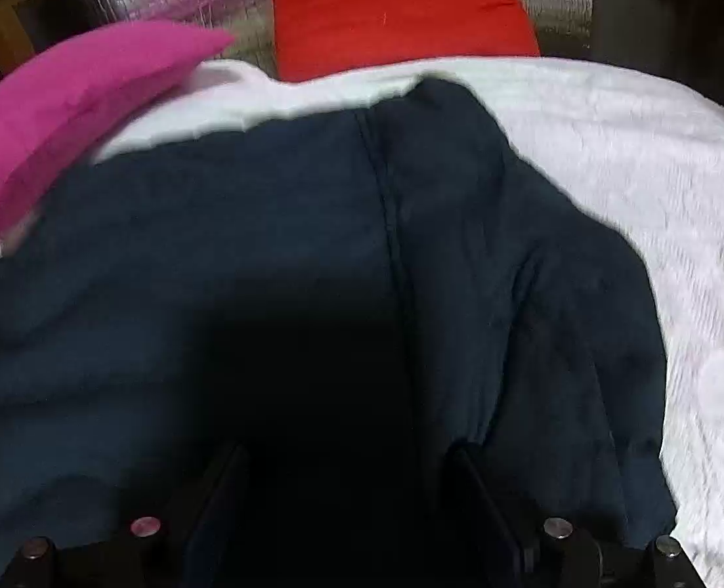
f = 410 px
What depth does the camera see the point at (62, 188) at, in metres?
~0.211 metres

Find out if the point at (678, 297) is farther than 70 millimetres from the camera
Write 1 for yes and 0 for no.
1

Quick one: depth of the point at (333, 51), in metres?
~0.492 metres

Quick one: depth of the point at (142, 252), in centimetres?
~17.1 centimetres

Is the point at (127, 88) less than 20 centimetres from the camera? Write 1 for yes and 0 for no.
0

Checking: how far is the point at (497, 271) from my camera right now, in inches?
~5.6 inches

